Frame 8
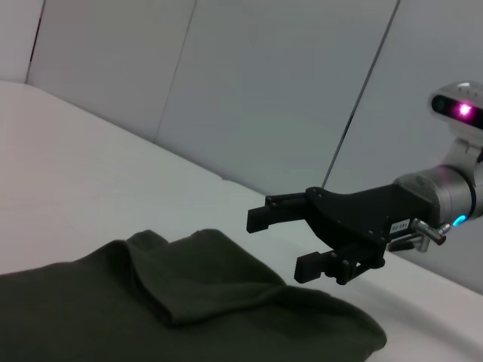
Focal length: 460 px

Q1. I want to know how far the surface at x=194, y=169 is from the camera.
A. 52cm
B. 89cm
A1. B.

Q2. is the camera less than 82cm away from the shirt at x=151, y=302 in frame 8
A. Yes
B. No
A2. A.

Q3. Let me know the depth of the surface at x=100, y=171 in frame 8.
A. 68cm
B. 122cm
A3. A.

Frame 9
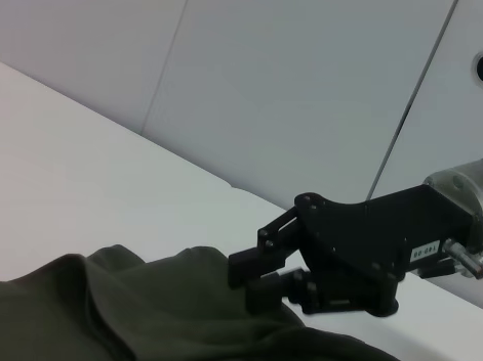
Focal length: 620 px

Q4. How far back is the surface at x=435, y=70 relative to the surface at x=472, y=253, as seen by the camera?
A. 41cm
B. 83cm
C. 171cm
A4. A.

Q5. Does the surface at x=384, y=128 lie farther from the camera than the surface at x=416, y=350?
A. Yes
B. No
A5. A.

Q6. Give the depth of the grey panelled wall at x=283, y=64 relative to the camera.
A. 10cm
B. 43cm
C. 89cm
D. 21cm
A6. C.

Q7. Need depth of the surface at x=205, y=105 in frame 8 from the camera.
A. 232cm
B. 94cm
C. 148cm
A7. B.

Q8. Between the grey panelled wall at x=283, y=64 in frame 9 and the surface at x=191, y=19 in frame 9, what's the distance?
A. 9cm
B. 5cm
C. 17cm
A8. C.

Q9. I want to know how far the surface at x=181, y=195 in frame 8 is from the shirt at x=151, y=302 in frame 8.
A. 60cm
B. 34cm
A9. B.

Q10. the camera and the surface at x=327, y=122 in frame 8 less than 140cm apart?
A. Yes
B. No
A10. A.

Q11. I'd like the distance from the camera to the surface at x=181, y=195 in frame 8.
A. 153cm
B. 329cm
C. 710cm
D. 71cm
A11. D.

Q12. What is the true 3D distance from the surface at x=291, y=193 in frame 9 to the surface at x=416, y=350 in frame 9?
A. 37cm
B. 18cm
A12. A.

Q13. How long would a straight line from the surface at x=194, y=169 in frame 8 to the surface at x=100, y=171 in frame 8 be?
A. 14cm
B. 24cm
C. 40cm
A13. B.

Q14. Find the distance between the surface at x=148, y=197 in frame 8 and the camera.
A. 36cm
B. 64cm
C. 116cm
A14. B.

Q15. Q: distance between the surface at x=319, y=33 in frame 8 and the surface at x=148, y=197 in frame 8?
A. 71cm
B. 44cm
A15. B.

